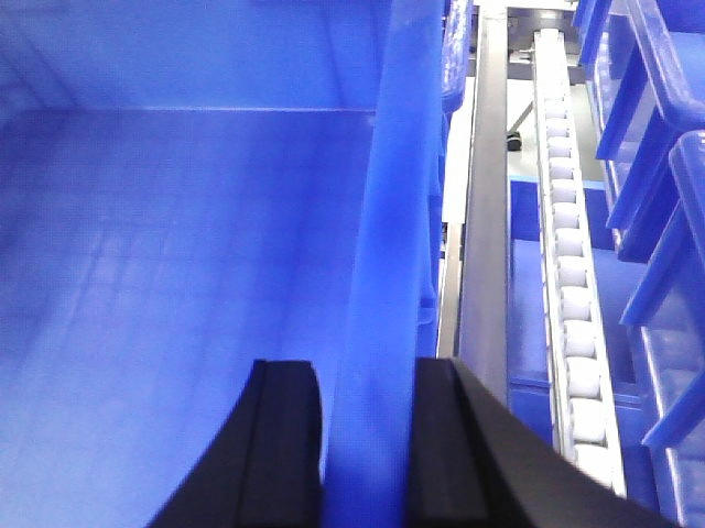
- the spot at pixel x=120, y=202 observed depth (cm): 34
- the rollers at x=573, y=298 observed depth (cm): 48
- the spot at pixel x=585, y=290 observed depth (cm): 49
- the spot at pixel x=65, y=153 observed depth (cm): 37
